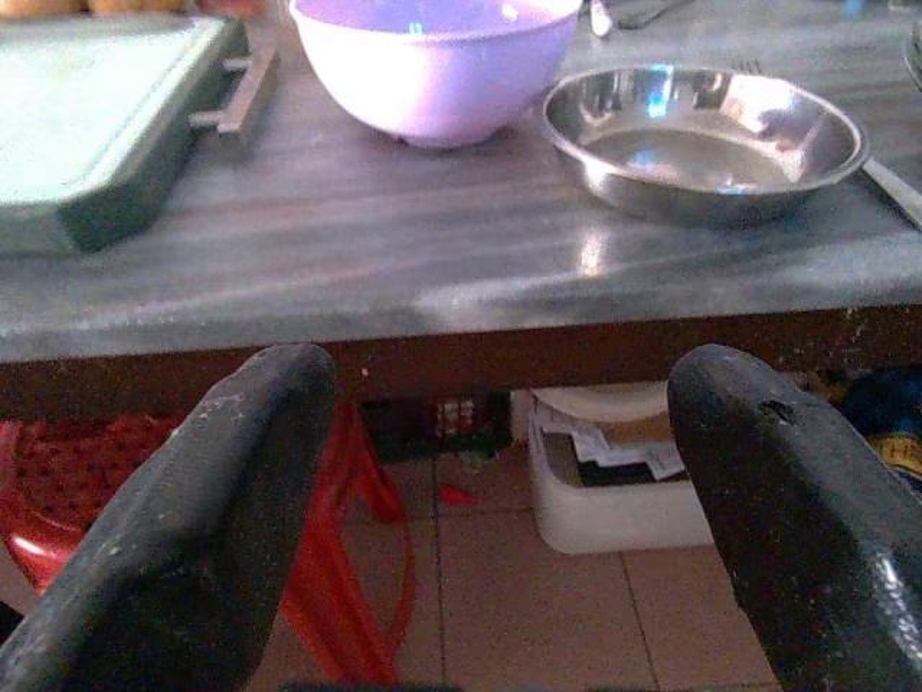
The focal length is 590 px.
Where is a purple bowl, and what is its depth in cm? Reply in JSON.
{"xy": [437, 72], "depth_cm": 24.9}
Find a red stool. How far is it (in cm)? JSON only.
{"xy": [62, 469], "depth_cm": 47.0}
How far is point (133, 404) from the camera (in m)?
0.24
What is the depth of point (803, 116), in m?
0.28
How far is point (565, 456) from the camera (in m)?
0.75
